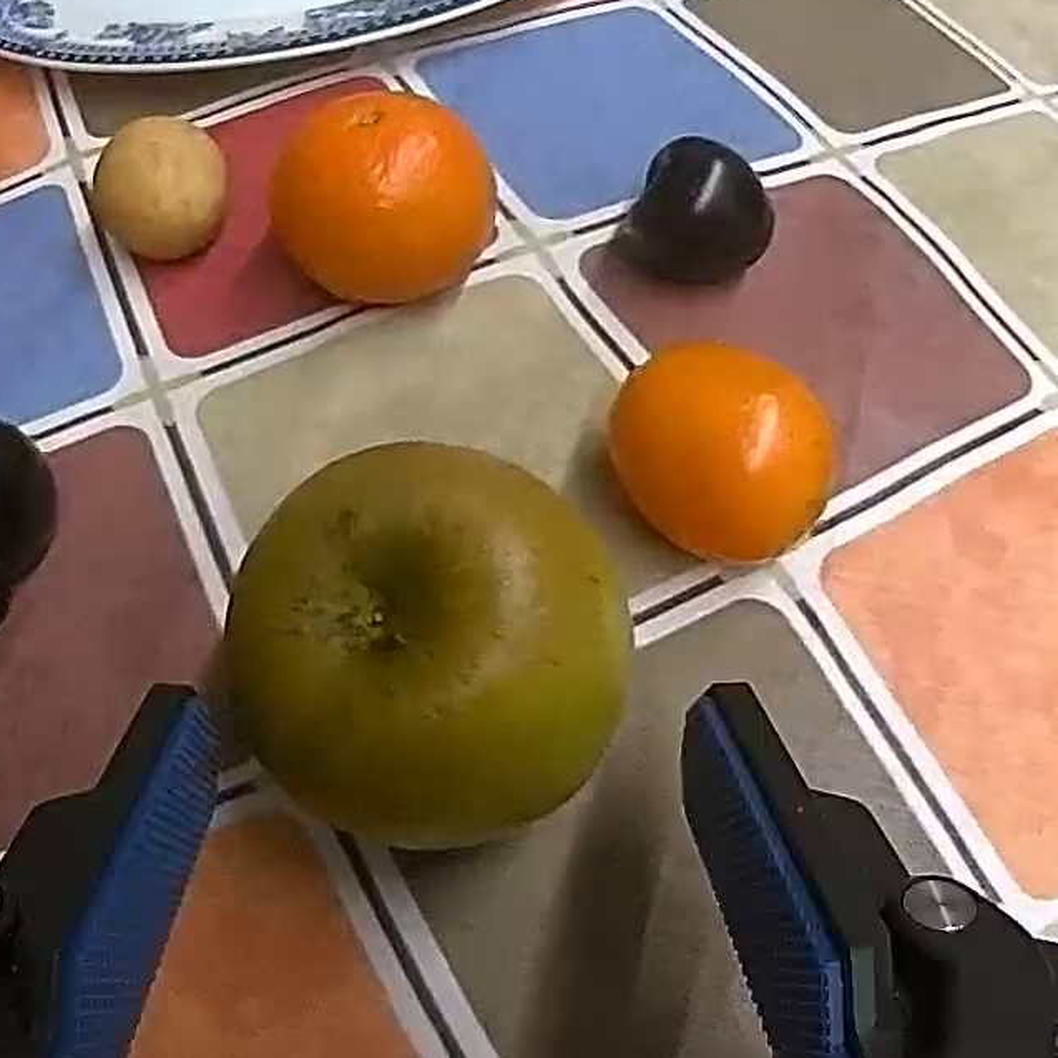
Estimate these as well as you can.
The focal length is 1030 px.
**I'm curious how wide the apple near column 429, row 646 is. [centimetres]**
about 4.5 cm

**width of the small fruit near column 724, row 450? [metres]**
about 0.034 m

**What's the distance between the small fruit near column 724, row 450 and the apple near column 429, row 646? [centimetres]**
about 5.6 cm

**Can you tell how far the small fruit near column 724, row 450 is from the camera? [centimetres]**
about 13.9 cm

